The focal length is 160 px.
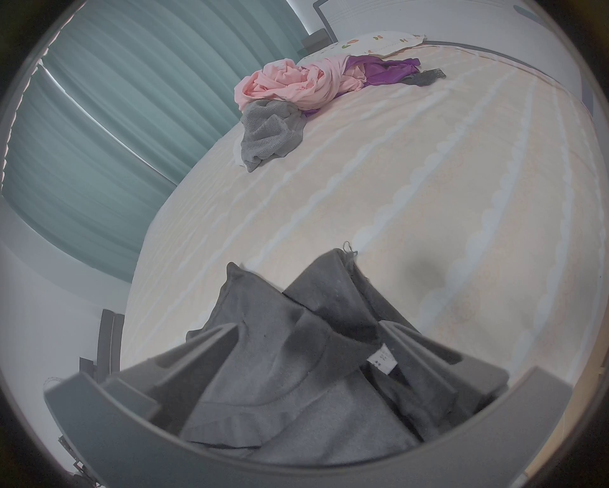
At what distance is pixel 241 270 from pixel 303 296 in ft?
0.310

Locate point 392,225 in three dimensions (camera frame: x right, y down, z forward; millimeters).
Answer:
(75, -16, 131)

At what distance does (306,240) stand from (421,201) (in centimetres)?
11.5

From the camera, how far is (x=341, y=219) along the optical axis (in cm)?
15.9

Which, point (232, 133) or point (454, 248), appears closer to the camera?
point (454, 248)

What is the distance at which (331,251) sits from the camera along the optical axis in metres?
0.143

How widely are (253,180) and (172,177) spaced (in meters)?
1.443

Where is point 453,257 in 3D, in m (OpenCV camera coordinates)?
(0.110, 0.010, 0.096)

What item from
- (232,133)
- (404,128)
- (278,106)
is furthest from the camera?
(232,133)

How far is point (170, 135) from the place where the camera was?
0.917m

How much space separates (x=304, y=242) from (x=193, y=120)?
1501 millimetres

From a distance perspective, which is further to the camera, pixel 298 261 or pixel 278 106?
pixel 278 106

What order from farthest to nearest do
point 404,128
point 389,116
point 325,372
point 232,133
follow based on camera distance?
point 232,133, point 389,116, point 404,128, point 325,372

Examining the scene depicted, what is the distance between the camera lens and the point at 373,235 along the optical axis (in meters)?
0.136

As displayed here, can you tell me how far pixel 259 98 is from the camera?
258mm

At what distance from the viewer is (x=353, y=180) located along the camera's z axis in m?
0.173

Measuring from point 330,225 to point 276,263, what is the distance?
0.069m

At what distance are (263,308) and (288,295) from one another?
0.100 ft

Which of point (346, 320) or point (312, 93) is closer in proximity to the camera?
point (346, 320)

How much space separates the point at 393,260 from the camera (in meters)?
0.119

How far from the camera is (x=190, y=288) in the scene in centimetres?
24.6

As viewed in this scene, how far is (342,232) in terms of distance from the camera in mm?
151

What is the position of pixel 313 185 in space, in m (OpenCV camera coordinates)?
(0.011, -0.074, 0.200)
